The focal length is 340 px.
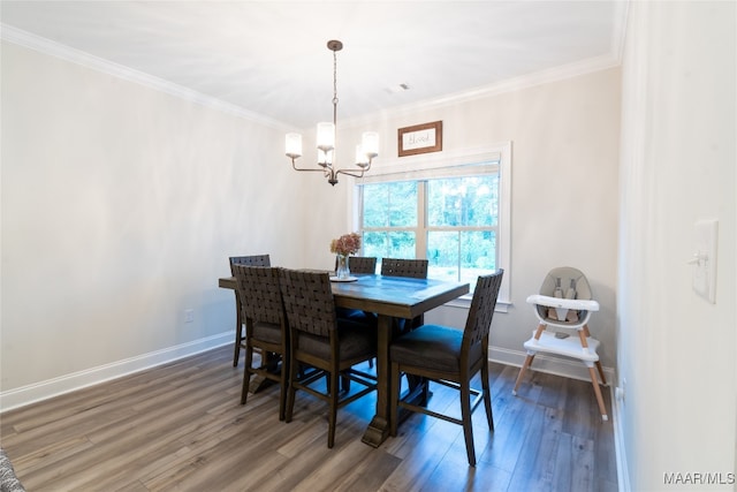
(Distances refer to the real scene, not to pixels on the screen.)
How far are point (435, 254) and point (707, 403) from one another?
10.7ft

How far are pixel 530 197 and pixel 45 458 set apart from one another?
12.8ft

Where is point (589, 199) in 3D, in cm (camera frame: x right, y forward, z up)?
(185, 284, 39)

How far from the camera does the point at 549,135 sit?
9.87ft

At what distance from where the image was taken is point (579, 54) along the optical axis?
2.72m

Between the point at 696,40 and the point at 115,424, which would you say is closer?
the point at 696,40

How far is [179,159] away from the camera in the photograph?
339cm

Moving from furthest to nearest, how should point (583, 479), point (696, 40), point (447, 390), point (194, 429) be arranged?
1. point (447, 390)
2. point (194, 429)
3. point (583, 479)
4. point (696, 40)

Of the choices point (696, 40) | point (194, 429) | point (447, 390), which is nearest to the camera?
point (696, 40)

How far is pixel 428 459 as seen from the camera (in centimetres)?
188

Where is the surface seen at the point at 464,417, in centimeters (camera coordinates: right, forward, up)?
(52, 182, -92)

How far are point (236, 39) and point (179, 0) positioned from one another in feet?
1.49

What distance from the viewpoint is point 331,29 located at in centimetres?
240

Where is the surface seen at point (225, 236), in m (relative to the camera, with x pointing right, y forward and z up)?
(-1.62, 3.83, 0.10)

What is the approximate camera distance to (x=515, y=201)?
10.5ft

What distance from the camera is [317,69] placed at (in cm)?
299

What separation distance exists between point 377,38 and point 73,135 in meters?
2.52

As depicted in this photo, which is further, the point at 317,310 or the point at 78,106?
the point at 78,106

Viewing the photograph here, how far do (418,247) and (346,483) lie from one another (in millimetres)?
2579

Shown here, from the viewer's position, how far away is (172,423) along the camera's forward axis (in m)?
2.26

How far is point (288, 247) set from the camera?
459 cm

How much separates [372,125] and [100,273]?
313 centimetres
